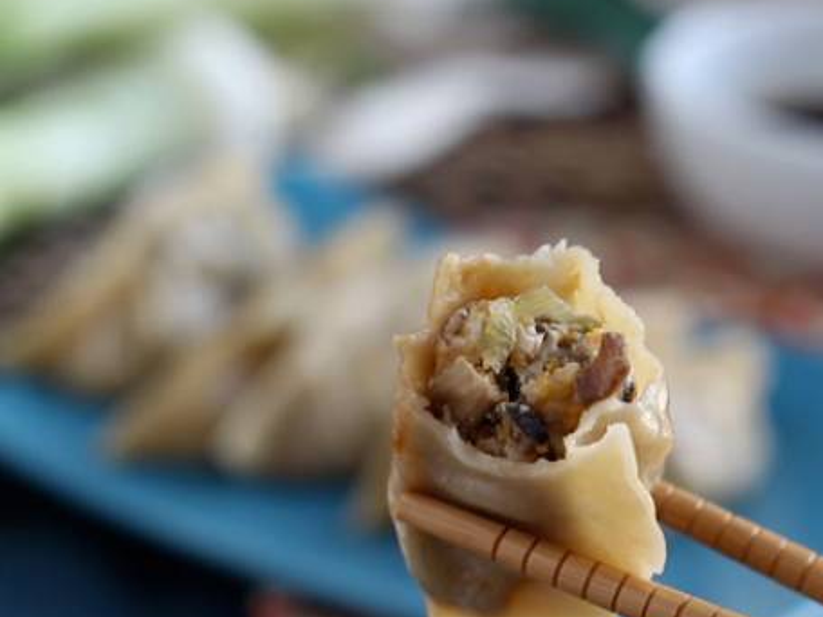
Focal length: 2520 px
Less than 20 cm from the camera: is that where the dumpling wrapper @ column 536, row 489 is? no
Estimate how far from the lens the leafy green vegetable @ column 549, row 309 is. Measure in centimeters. 35.9 cm
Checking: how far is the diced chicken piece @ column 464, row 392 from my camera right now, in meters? 0.354 m
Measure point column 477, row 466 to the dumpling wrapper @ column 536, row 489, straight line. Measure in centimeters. 0.9 cm
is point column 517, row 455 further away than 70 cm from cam no
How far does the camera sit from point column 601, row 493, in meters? 0.349 m
